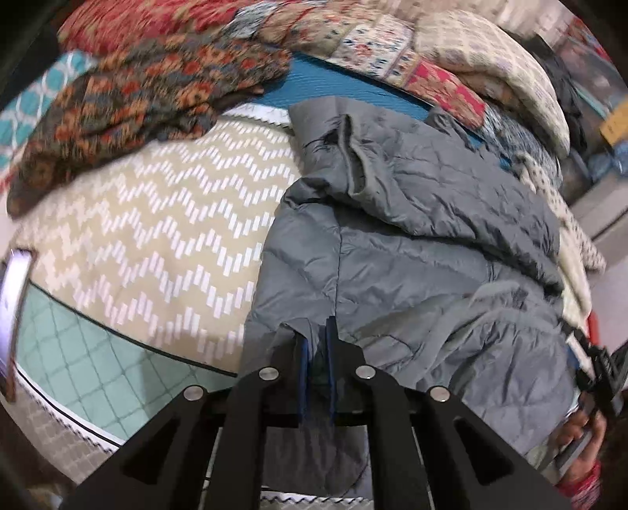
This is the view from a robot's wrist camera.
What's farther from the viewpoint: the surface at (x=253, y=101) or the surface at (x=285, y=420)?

the surface at (x=253, y=101)

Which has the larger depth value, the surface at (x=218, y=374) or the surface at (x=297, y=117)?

the surface at (x=297, y=117)

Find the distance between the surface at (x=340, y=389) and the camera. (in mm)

72 mm

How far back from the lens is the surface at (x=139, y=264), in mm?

149 mm

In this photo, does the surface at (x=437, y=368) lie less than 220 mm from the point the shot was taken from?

yes

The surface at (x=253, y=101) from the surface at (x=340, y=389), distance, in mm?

371 mm

